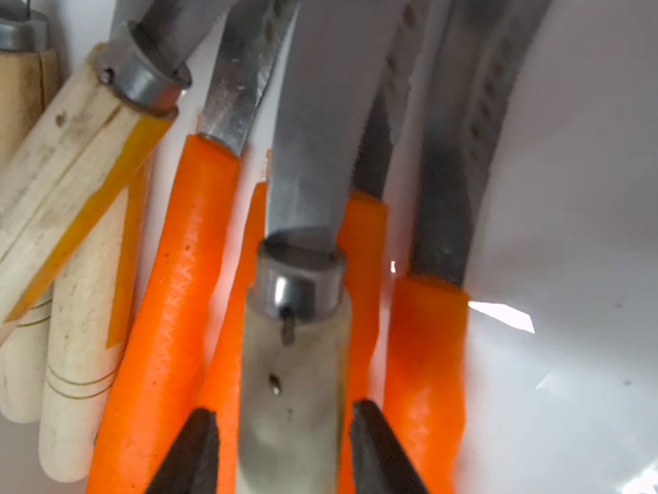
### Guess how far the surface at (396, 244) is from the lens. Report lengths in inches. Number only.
4.3

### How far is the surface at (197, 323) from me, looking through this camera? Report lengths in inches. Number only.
5.1

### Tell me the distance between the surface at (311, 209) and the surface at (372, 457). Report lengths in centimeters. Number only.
4.1

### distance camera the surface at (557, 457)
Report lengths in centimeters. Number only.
12.1

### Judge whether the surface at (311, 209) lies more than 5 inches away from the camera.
no

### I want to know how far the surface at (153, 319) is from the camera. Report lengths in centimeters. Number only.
12.9

